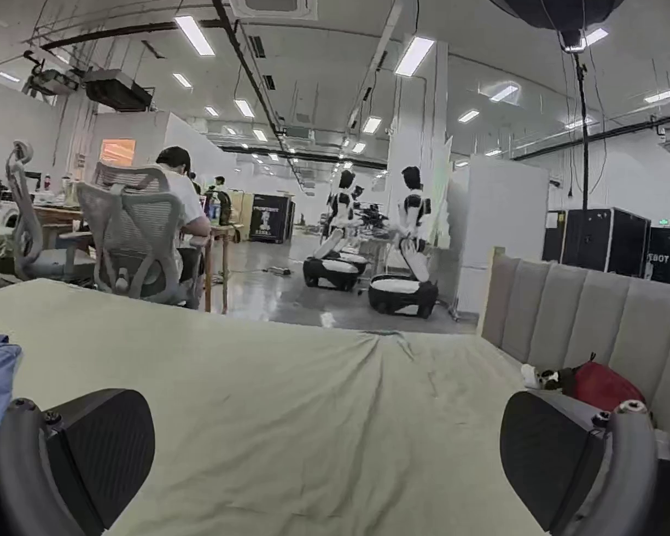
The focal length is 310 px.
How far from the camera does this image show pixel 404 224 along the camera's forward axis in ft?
9.938

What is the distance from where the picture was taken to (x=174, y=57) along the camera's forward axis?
5.980m

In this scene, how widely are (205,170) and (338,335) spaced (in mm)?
7429

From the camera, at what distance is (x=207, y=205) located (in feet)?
6.401

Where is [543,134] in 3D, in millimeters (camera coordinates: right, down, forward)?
(5929, -3626, 6956)

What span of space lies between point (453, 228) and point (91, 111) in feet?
27.322

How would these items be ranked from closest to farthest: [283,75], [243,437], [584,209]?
[243,437] → [584,209] → [283,75]

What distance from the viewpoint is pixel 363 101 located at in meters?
6.745

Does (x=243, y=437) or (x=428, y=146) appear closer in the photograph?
(x=243, y=437)

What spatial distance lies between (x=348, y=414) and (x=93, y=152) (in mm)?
8608

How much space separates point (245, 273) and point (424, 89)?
5.053 m

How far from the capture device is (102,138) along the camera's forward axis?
5864mm

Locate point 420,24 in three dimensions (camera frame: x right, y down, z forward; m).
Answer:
(1.726, -4.711, 4.693)

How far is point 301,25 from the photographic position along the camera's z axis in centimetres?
515.1

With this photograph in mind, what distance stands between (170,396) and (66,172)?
7.813 metres

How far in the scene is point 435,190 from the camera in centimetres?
377.3

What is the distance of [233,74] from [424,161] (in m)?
5.207

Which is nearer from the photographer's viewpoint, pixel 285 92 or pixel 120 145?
pixel 120 145

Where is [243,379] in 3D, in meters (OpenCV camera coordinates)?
(-0.216, 0.269, 0.695)

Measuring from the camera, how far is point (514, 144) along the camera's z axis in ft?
24.404

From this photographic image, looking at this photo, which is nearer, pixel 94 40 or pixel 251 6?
pixel 251 6

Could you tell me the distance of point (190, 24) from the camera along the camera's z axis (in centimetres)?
302.2

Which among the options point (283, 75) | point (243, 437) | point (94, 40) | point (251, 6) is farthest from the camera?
point (283, 75)
